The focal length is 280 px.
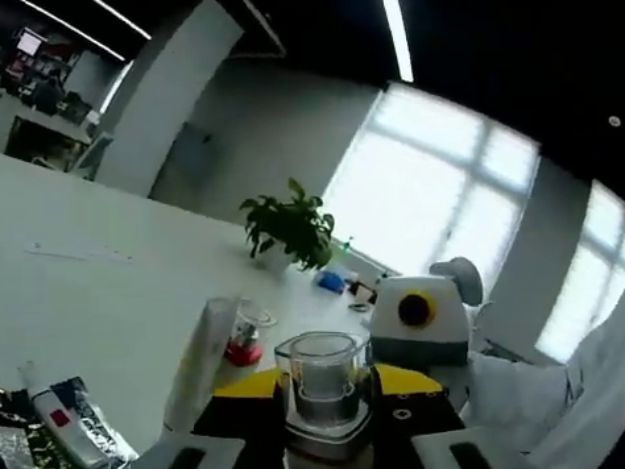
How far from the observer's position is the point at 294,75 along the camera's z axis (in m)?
3.065

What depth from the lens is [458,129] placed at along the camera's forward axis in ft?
7.595

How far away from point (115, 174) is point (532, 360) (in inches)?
173.72

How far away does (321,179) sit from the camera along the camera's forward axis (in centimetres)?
270.7

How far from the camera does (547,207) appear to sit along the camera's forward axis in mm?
1885

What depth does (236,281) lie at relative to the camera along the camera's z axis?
0.789 metres

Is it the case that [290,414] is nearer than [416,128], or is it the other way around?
[290,414]

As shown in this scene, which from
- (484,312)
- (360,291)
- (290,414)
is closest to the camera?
(290,414)

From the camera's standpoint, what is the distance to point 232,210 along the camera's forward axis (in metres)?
3.030

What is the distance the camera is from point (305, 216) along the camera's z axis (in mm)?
1052

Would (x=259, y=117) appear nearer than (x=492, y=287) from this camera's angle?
No

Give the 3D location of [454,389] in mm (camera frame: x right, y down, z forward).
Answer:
(88, 97, 139)

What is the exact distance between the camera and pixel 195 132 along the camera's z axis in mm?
3435

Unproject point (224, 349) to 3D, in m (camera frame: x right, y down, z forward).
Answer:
(-0.076, 0.097, 0.216)

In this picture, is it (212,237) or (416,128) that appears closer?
(212,237)

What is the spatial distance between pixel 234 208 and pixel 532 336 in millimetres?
3279

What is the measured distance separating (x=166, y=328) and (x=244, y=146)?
9.841 ft

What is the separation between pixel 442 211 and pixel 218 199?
2.398 meters

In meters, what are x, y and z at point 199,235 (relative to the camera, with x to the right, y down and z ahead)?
(-0.438, 0.001, 1.027)

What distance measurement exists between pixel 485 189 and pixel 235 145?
2750mm

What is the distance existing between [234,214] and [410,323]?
9.857 ft

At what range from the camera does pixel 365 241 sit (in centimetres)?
251.6

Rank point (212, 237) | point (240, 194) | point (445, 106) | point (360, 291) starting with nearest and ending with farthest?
point (212, 237) < point (360, 291) < point (445, 106) < point (240, 194)
